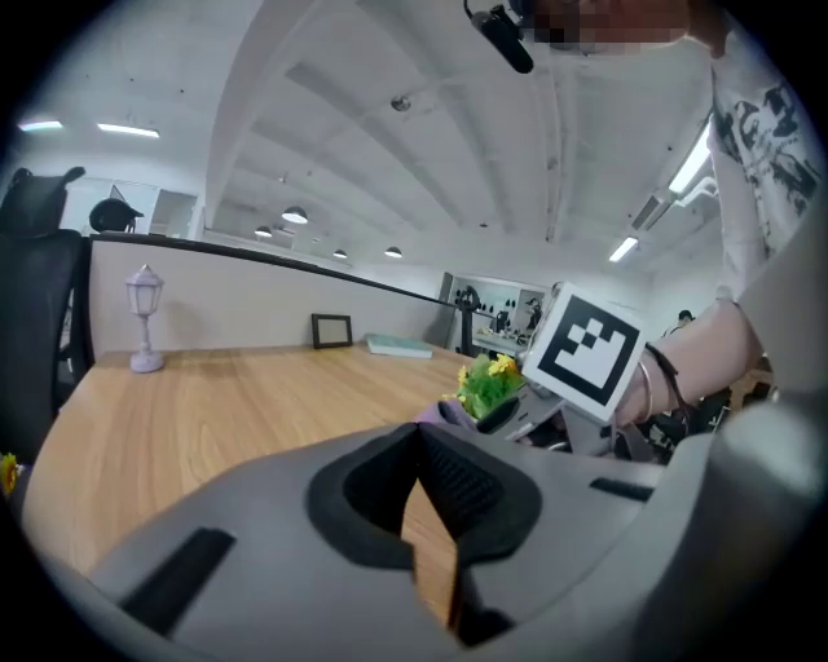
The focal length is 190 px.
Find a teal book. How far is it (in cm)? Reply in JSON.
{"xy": [390, 345], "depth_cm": 71.5}
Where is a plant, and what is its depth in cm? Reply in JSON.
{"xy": [487, 383], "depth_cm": 25.7}
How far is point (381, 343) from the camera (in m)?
0.721
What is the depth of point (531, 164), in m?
2.307
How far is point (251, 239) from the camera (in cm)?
462.0
